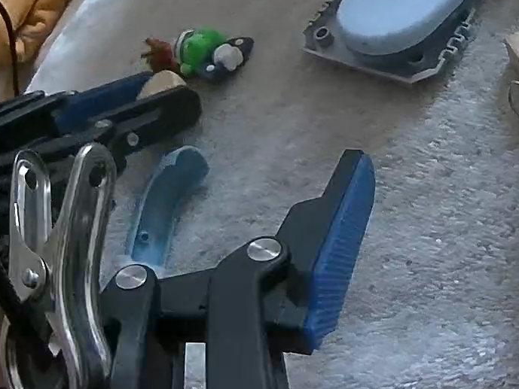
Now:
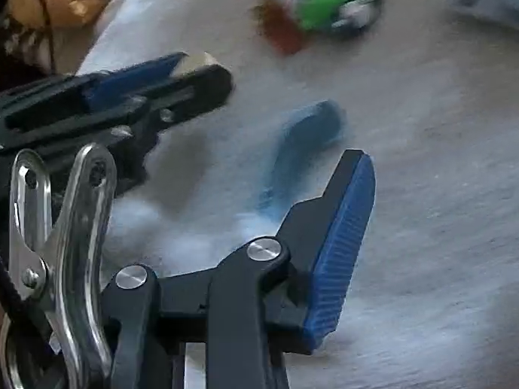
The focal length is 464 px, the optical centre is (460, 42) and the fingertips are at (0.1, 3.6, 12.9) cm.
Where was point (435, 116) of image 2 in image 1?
[284, 163]
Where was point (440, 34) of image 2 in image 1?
[296, 79]
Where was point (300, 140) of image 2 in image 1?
[169, 185]
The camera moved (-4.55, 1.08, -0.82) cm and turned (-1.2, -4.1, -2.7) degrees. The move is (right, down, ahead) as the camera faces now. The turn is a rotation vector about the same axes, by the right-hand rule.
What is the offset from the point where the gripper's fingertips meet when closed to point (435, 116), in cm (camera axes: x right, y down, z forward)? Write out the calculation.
Match in image 1: (284, 163)
Lens distortion: too large to triangulate
Depth by eye ≈ 17.0 cm
Right of the camera = (x - centre x) × depth / focal length = (435 - 460) × 17.0 / 464 = -0.9 cm
Down from the camera = (y - centre y) × depth / focal length = (116 - 42) × 17.0 / 464 = 2.7 cm
From the fingertips = (right, down, depth) - fingertips = (-0.9, 2.7, 17.0) - (0.1, 3.6, 12.9) = (-1.0, -0.9, 4.1) cm
Would the fingertips close on that exact spot? no
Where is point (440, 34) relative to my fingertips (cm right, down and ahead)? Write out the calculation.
Match in image 1: (296, 79)
Lens distortion: small
Without the rotation = (296, 79) rotated by (1.2, 4.1, 2.7) degrees = (331, 62)
Parallax in x = 331 - 440 = -109 px
Pixels from centre = 331 - 460 = -129 px
Depth = (focal length × move right - pixels from centre × move ahead) / parallax = (464 × (-4.55) - (-129) × (-0.82)) / (-109) = (-2111.2 - 105.78) / (-109) = -2216.98 / (-109) = 20.3 cm
Right of the camera = (x - centre x) × depth / focal length = (440 - 460) × 20.3 / 464 = -0.9 cm
Down from the camera = (y - centre y) × depth / focal length = (34 - 42) × 20.3 / 464 = -0.4 cm
From the fingertips = (right, down, depth) - fingertips = (-0.9, -0.4, 20.3) - (0.1, 3.6, 12.9) = (-1.0, -4.0, 7.4) cm
Would the fingertips close on that exact spot? no
